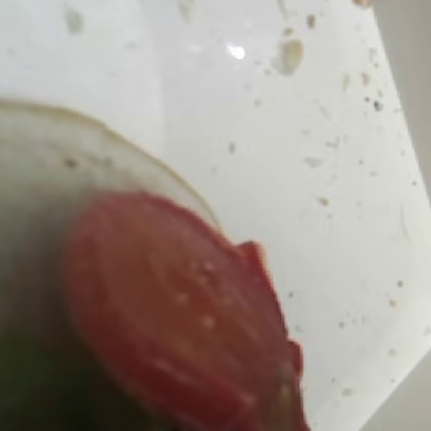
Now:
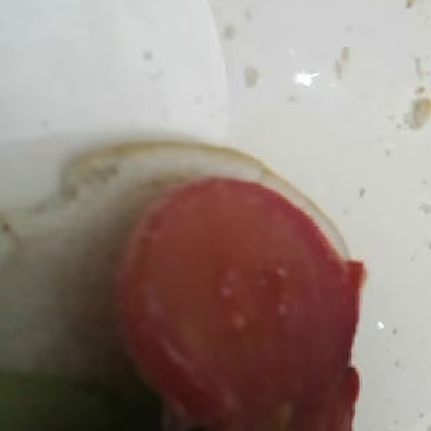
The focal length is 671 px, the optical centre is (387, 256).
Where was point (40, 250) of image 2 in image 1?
out of view
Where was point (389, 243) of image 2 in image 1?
[271, 201]
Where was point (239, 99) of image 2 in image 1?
[61, 48]
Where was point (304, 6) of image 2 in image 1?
out of view
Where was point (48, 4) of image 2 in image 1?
out of view
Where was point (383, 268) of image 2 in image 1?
[268, 228]
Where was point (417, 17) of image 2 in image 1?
out of view
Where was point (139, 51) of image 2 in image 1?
out of view
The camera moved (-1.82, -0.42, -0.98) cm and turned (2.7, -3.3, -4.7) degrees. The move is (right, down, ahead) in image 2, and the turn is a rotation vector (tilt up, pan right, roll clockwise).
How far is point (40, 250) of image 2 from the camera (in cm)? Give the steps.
In image 1: out of view, so can't triangulate
Depth ≈ 10.8 cm
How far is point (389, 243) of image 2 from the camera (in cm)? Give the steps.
In image 1: (271, 201)
Lens distortion: small
Corrected for the turn = (271, 201) rotated by (-2.7, 3.3, 4.7) degrees = (314, 225)
Shift in x = 314 - 389 = -75 px
Pixels from centre = 314 - 387 = -73 px
Depth = (focal length · move right - pixels from centre · move ahead) / shift = (671 · (-1.82) - (-73) · (-0.98)) / (-75) = (-1221.22 - 71.54) / (-75) = -1292.76 / (-75) = 17.2 cm
